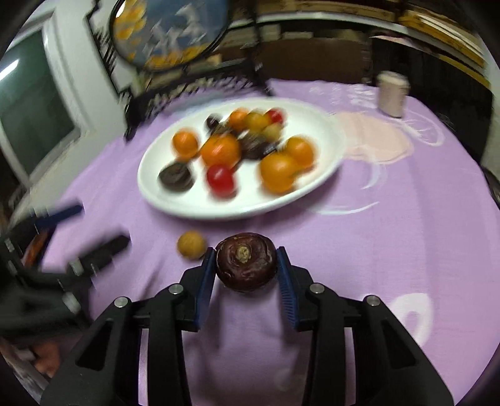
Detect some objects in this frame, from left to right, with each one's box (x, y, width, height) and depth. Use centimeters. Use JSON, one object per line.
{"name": "white oval plate", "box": [138, 97, 209, 123], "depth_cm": 20.6}
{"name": "orange fruit", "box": [172, 128, 27, 32], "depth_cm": 22.7}
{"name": "small yellow-brown fruit", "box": [177, 230, 30, 30], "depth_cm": 14.6}
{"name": "orange fruit", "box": [200, 134, 41, 34], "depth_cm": 19.7}
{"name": "red fruit", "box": [206, 164, 29, 34], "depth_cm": 17.2}
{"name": "orange fruit", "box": [228, 108, 21, 23], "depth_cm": 26.2}
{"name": "orange fruit", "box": [244, 111, 28, 22], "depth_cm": 24.4}
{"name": "orange fruit", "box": [259, 152, 41, 42], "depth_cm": 15.8}
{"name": "small yellow-brown fruit", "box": [262, 123, 21, 20], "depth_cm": 22.9}
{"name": "red fruit", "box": [265, 108, 19, 17], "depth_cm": 25.4}
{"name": "orange fruit", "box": [283, 136, 32, 34], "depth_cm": 17.7}

